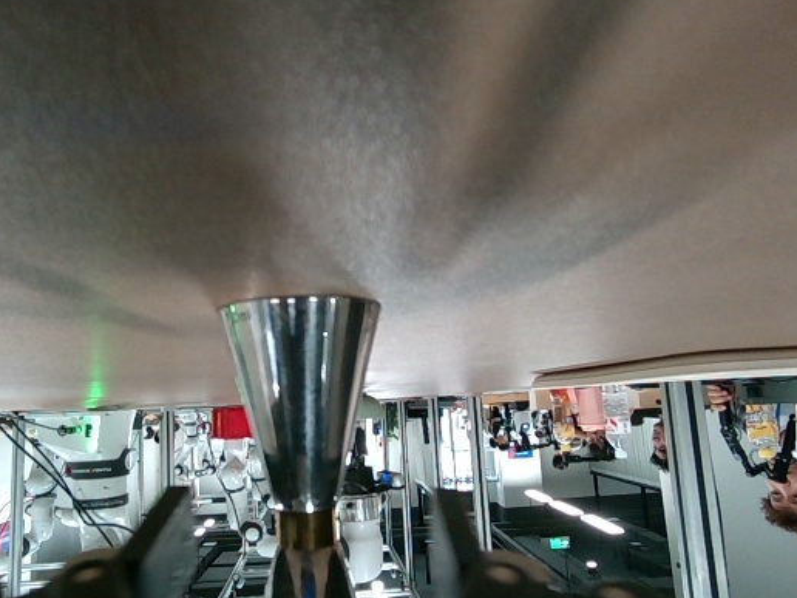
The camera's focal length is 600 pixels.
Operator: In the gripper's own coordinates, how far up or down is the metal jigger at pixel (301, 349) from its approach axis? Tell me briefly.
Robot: I'd say 0.056 m up.
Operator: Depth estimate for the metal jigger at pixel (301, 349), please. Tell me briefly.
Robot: Estimated at 0.134 m.
